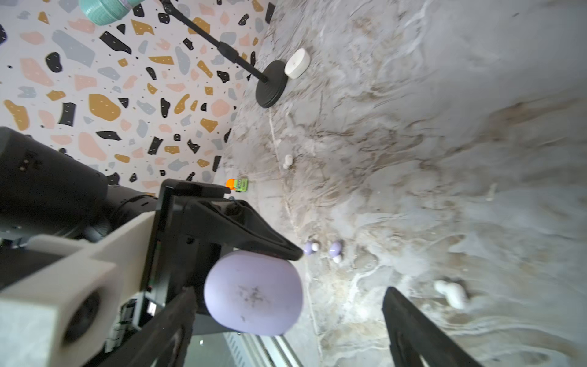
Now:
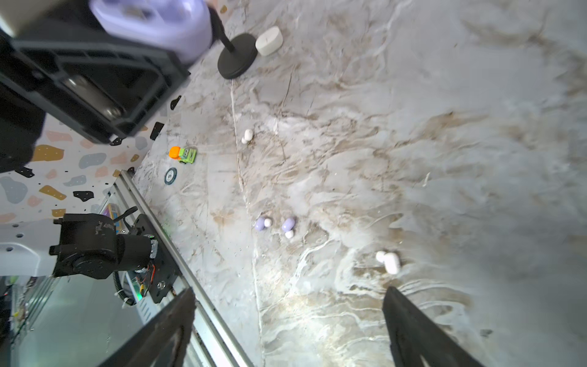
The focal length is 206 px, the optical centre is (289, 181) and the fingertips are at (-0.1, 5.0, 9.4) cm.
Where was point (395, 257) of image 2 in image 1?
[459, 288]
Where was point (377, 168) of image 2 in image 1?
[426, 182]
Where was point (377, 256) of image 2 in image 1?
[436, 285]
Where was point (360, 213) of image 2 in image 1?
[412, 235]
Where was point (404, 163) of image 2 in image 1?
[460, 174]
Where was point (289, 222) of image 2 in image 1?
[336, 247]
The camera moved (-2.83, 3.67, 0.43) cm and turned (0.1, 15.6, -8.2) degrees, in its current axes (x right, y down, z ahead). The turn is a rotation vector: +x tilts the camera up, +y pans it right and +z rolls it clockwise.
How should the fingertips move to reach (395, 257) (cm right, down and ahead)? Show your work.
Same point in image 1: (459, 288)
Lens distortion: small
Corrected for the turn = (459, 288) rotated by (-0.1, -15.6, 8.2) degrees = (367, 289)
Shift in y = 289 - 257 = 32 px
Pixels from centre = 289 - 181 = 108 px
Depth = (focal length * move down - pixels from centre * move ahead) / shift = (206 * 3.67 - 108 * 0.43) / 32 = (756.02 - 46.44) / 32 = 709.58 / 32 = 22.2 cm
Right of the camera ≈ 11.5 cm
Down from the camera ≈ 7.7 cm
Offset = (right, down, depth) - fingertips = (11.5, 7.7, 22.2) - (-0.1, 5.0, 9.4) = (11.6, 2.7, 12.8) cm
Between the fingers? no
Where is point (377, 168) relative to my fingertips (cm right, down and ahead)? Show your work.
Same point in image 1: (426, 182)
Lens distortion: small
Corrected for the turn = (426, 182) rotated by (-0.1, -15.6, 8.2) degrees = (355, 196)
Shift in y = 196 - 168 = 28 px
Pixels from centre = 196 - 181 = 15 px
Depth = (focal length * move down - pixels from centre * move ahead) / shift = (206 * 3.67 - 15 * 0.43) / 28 = (756.02 - 6.45) / 28 = 749.57 / 28 = 26.8 cm
Right of the camera = (x - centre x) * depth / focal length = (377 - 289) * 26.8 / 206 = 11.4 cm
Down from the camera = (y - centre y) * depth / focal length = (168 - 181) * 26.8 / 206 = -1.7 cm
Offset = (right, down, depth) - fingertips = (11.4, -1.7, 26.8) - (-0.1, 5.0, 9.4) = (11.5, -6.7, 17.4) cm
Between the fingers? no
